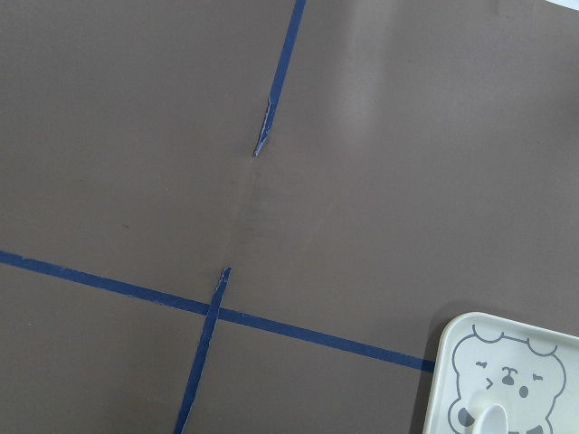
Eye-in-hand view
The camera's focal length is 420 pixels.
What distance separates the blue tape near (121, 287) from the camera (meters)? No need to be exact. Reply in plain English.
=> It's roughly 0.36 meters from the lens.
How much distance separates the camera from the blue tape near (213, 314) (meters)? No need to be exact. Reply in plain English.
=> Depth: 0.37 meters.
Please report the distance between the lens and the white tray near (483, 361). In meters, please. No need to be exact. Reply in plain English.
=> I'd say 0.39 meters.
